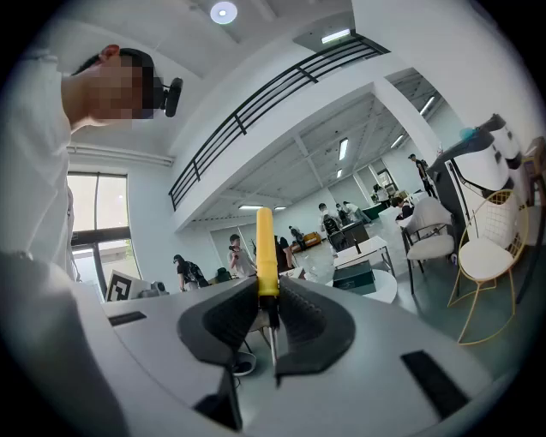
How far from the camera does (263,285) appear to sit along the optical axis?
0.097 metres

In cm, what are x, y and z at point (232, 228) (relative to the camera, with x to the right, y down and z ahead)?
(-177.1, 43.8, 552.0)

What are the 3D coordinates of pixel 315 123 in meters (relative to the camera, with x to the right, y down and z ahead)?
(0.804, -1.758, 2.009)

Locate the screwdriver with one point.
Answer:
(266,248)

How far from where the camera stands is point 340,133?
251.1 cm

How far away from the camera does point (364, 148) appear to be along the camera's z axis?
3417 millimetres

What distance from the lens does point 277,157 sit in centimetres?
261.8

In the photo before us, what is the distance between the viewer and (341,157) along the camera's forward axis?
10.265 ft

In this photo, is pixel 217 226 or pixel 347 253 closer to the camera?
pixel 347 253

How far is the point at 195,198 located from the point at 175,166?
6.937ft

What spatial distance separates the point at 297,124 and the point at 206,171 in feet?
7.075

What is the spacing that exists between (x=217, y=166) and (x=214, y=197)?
632mm

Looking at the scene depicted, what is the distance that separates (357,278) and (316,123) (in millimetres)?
2539

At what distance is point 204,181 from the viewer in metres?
2.409

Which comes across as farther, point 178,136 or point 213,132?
point 178,136

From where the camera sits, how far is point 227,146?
2.293m

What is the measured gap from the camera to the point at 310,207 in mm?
6062

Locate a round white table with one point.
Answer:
(387, 288)

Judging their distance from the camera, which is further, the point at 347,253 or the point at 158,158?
the point at 158,158
